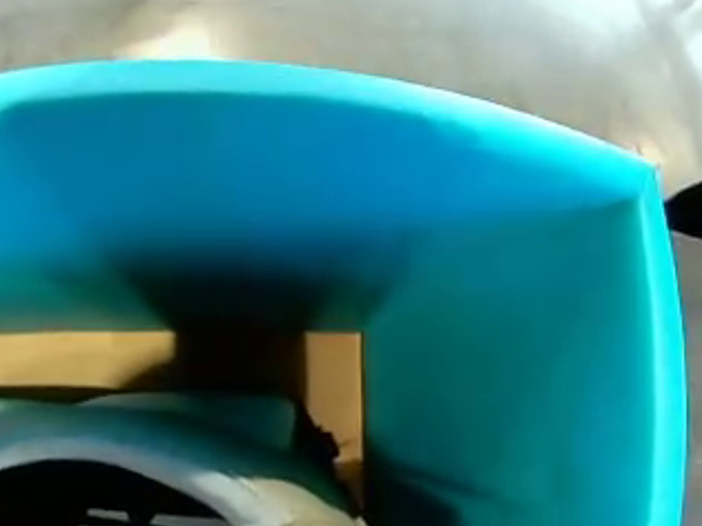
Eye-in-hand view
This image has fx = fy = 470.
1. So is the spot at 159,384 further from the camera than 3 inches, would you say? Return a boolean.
true
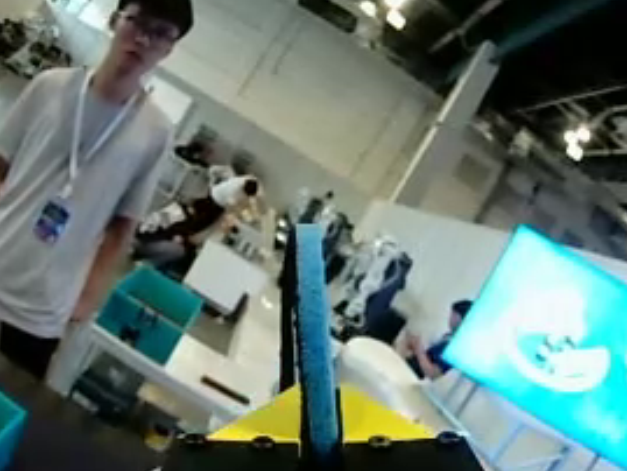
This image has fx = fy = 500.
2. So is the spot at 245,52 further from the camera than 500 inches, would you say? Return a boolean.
false
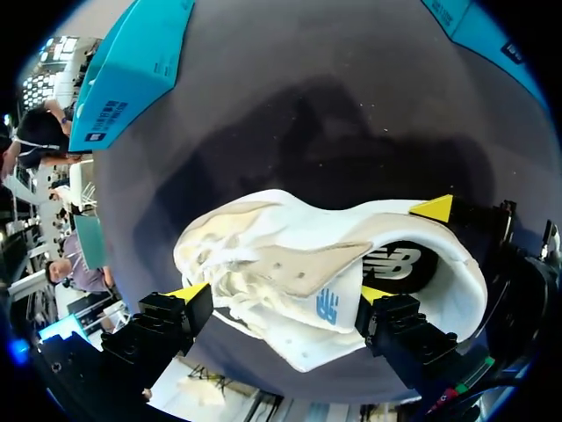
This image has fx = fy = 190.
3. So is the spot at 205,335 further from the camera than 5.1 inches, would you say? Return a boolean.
true
